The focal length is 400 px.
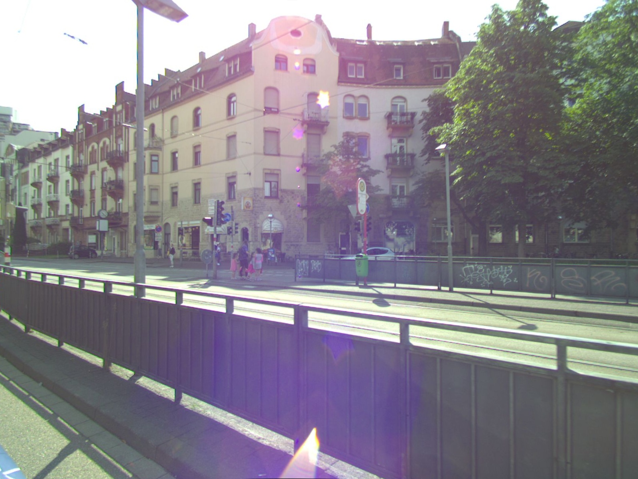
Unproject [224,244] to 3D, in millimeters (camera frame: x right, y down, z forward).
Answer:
(-8355, 407, 34440)

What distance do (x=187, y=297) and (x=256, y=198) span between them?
21.0 m

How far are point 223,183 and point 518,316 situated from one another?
29069 millimetres

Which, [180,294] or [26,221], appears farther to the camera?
[26,221]

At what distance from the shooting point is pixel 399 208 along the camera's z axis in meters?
33.9

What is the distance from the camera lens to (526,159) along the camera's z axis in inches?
748

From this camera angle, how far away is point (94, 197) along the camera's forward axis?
164 feet

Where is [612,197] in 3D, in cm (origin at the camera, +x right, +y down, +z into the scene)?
(1285, -179, 1832)

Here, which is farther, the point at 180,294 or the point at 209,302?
the point at 180,294

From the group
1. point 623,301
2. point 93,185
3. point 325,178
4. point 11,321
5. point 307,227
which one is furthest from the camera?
point 93,185

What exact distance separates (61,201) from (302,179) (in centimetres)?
4387

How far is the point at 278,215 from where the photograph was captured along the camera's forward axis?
32403 mm

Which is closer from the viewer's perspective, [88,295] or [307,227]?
[88,295]

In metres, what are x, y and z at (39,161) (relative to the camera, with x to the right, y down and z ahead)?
(-46.51, -12.52, 63.30)

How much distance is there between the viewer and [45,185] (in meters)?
61.8

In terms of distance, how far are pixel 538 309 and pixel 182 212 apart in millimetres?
34297

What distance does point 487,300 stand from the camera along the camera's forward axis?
9.61 metres

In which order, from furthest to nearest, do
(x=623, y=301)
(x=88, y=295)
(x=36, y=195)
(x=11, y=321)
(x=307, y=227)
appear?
1. (x=36, y=195)
2. (x=307, y=227)
3. (x=88, y=295)
4. (x=623, y=301)
5. (x=11, y=321)

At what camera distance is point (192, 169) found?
1449 inches

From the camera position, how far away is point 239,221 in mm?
32522

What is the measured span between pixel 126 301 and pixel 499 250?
31699 millimetres

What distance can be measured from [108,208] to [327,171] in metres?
31.5

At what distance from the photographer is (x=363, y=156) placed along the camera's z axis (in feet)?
114
